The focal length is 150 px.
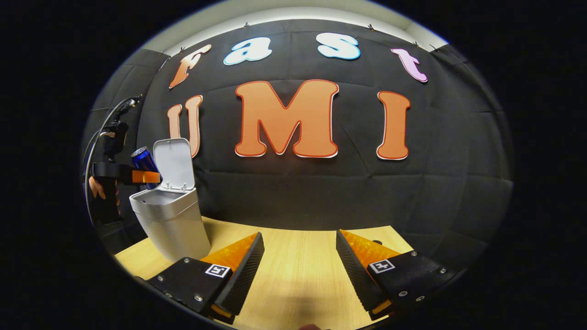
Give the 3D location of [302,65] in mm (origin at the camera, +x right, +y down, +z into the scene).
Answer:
(30, -445, 428)

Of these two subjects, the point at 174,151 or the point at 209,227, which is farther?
the point at 209,227

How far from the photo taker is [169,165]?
16.56 inches

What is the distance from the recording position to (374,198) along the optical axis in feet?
1.82

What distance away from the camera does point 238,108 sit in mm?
491

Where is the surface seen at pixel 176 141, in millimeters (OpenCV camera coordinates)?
(-421, -109, 393)

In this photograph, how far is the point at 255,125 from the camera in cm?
49.9

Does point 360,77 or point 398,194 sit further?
point 398,194

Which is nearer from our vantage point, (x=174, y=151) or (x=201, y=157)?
(x=174, y=151)

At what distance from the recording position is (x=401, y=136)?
1.531 feet

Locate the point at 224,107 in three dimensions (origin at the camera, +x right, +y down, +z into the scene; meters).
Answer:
(-0.277, -0.277, 0.492)

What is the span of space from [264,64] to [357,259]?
2.197 feet

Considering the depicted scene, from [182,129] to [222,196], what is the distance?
16.12 inches

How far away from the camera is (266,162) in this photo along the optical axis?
544mm

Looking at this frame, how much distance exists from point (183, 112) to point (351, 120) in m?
0.72

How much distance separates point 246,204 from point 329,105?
56.3 centimetres

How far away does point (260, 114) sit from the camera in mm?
486

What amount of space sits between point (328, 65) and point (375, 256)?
2.061ft

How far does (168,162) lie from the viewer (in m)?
0.42

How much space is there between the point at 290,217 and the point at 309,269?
27.2 centimetres

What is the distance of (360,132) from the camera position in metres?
0.48
